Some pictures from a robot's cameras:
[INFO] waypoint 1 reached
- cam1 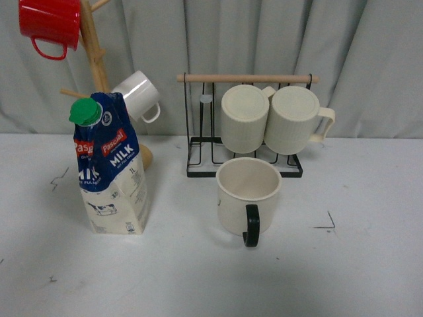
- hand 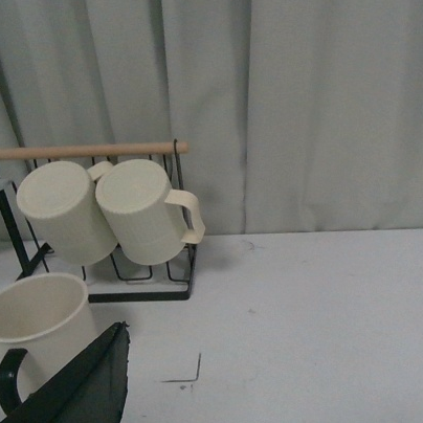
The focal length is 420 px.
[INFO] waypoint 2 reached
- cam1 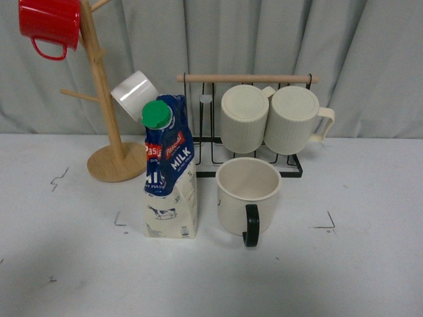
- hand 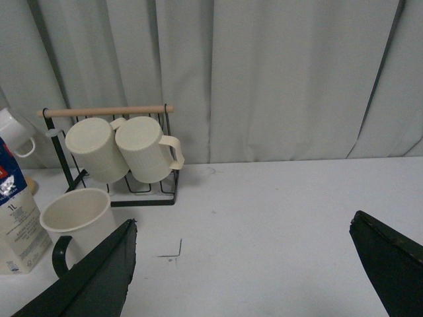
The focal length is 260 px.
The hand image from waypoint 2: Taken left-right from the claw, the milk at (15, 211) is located 27.8 cm to the left.
